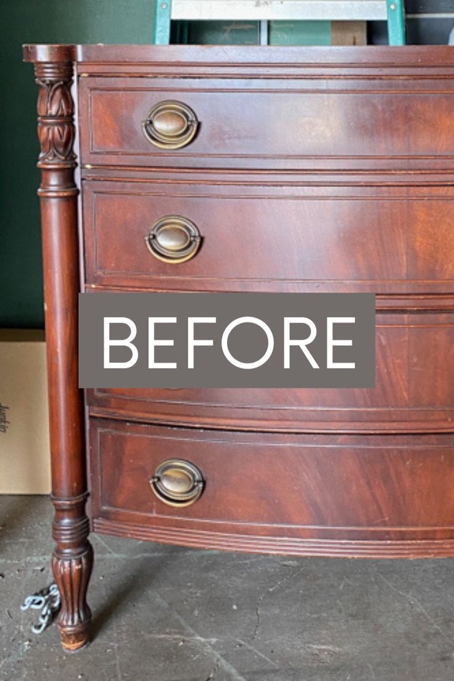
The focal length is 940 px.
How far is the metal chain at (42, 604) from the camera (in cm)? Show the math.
Opposite edges: (21, 610), (58, 589)
Actual size ≈ 9.0 cm
Size in pixels = √((58 - 21)² + (610 - 589)²) = 43 px
Depth = focal length · actual size / size in pixels = 940 · 9.0 / 43 = 196.7 cm
